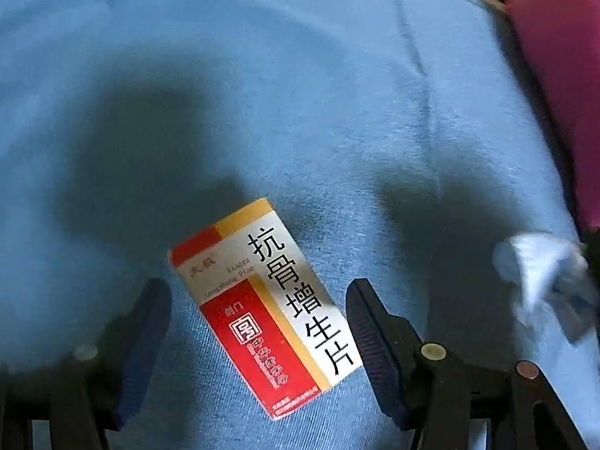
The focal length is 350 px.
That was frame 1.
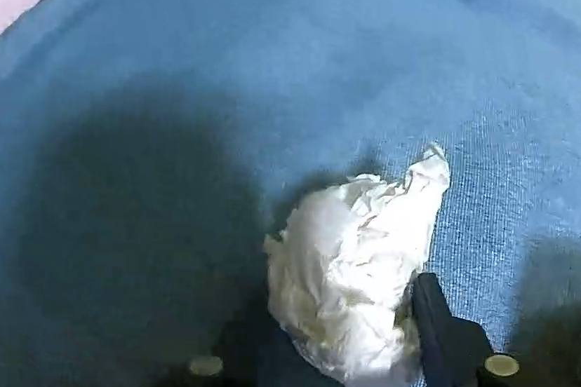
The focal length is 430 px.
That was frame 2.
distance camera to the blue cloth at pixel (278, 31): 209 mm.
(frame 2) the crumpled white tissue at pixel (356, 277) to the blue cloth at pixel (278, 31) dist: 147 mm.
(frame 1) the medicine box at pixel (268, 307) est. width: 42 mm.
